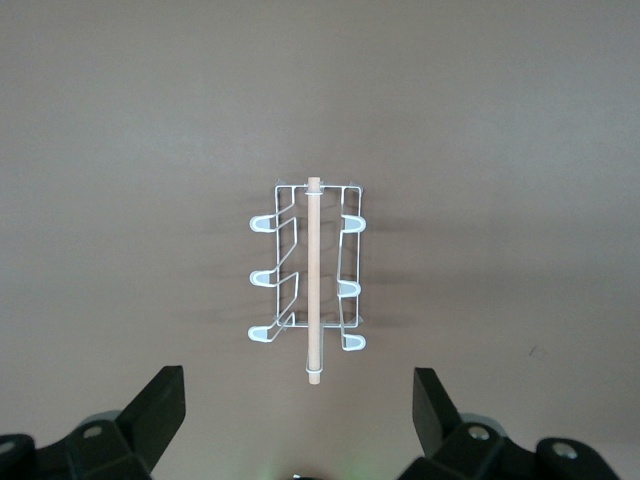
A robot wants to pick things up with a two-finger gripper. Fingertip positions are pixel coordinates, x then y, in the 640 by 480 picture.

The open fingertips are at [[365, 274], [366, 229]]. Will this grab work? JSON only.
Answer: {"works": false, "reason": "finger_hits_object"}

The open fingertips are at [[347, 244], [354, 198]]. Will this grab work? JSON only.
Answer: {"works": true}

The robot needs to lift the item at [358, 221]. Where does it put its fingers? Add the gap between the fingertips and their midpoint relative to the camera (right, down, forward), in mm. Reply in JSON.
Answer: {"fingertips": [[351, 237], [353, 205]], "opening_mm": 40, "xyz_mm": [37, -28, 484]}

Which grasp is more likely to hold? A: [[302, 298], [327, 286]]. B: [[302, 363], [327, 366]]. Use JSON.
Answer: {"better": "A", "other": "off_balance"}

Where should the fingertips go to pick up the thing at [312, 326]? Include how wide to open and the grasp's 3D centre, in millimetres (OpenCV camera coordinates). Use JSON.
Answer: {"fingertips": [[301, 279], [328, 280]], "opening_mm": 32, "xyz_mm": [-10, 44, 481]}

